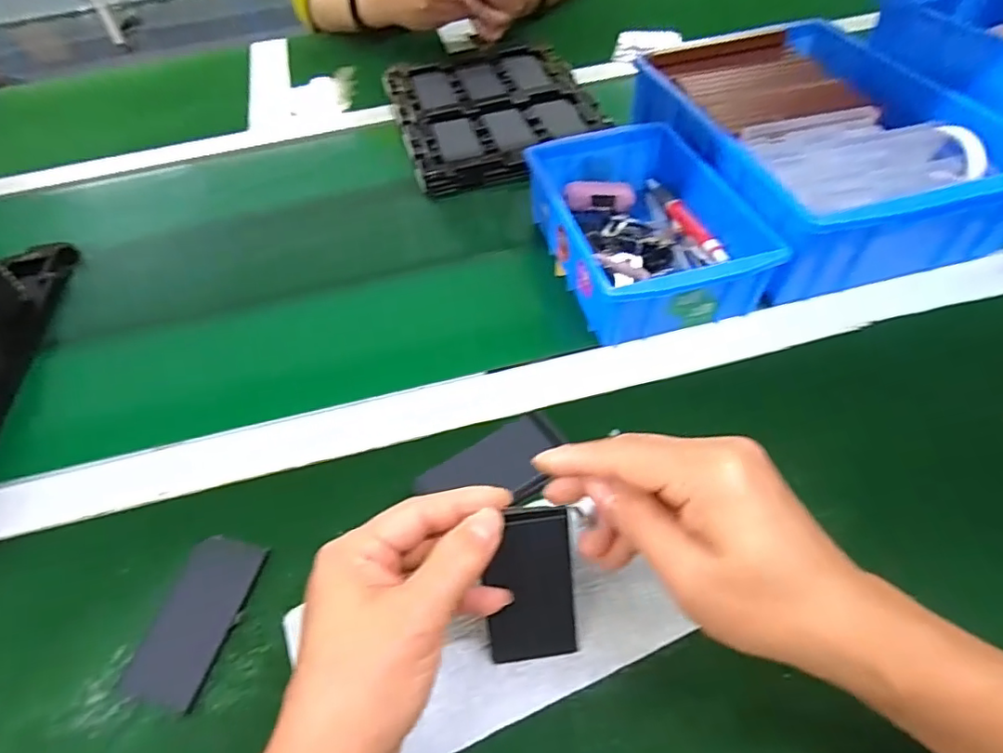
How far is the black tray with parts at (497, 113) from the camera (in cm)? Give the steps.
Endpoints: (402, 142), (592, 97)
True size ≈ 22.8 cm
Size in the image = √((592 - 402)² + (142 - 97)²) = 195 px
Focal length ≈ 560 px
Depth = focal length · true size / size in the image = 560 · 22.8 / 195 = 65.5 cm
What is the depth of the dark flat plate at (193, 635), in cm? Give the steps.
Endpoints: (234, 539), (151, 704)
True size ≈ 10.3 cm
Size in the image = √((234 - 151)² + (704 - 539)²) = 185 px
Depth = focal length · true size / size in the image = 560 · 10.3 / 185 = 31.2 cm
